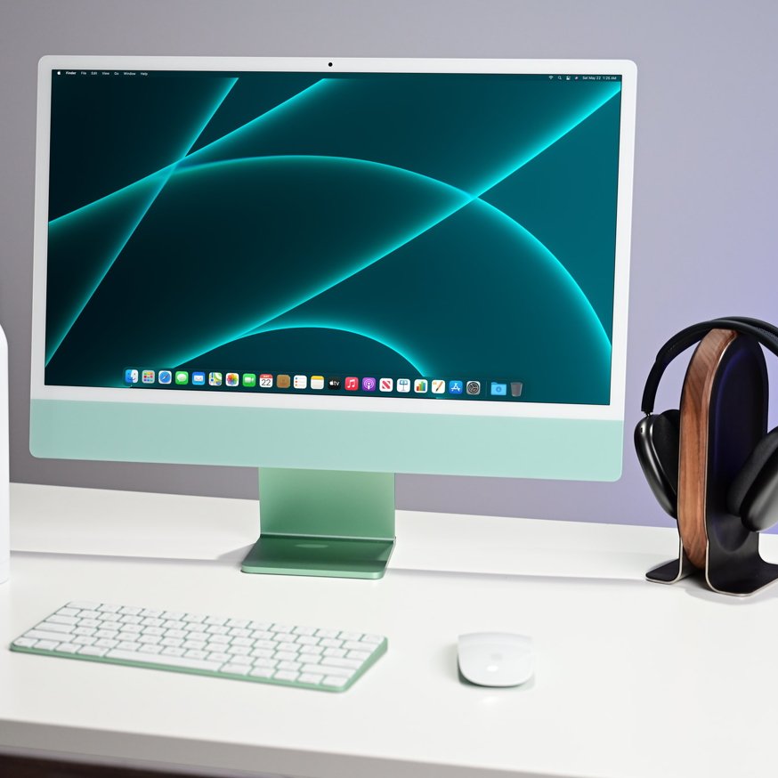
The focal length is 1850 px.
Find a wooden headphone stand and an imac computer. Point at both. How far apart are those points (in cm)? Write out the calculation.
Wooden headphone stand: pixel (717, 463), depth ≈ 158.4 cm
Imac computer: pixel (335, 276), depth ≈ 162.8 cm
Offset across the image ≈ 36.6 cm
Depth offset = 162.8 - 158.4 = 4.4 cm
Total distance = √(offset across the image² + depth offset²) = √(36.6² + 4.4²) = 36.9 cm
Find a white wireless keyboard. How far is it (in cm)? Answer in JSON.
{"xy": [204, 646], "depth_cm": 144.4}
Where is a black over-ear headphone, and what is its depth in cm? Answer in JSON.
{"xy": [769, 455], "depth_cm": 157.5}
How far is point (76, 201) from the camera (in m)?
1.661
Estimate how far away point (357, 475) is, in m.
1.686
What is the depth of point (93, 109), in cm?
165.5
